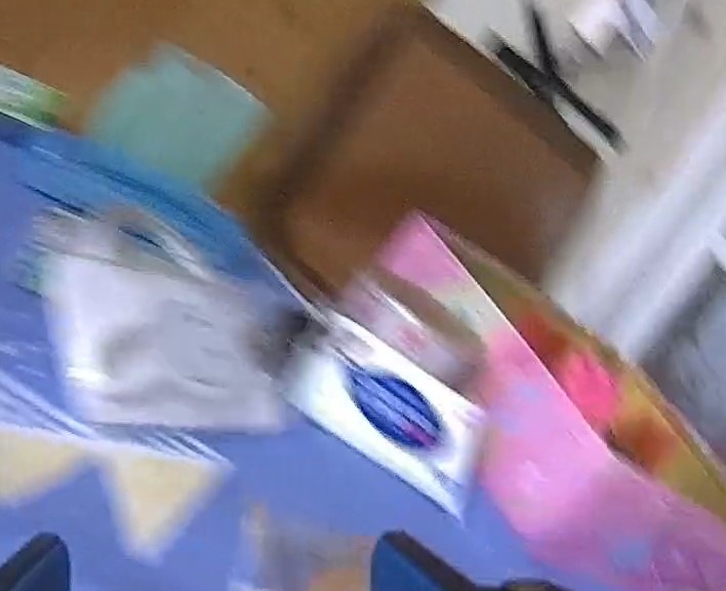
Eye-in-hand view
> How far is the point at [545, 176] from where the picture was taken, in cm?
74.9 centimetres.
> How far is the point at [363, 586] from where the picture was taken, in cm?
26.2 centimetres.
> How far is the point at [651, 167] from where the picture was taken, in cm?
87.2 centimetres.
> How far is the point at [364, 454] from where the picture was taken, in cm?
35.4 centimetres.
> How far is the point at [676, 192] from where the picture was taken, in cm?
87.1 centimetres.
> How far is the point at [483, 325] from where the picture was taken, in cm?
48.2 centimetres.
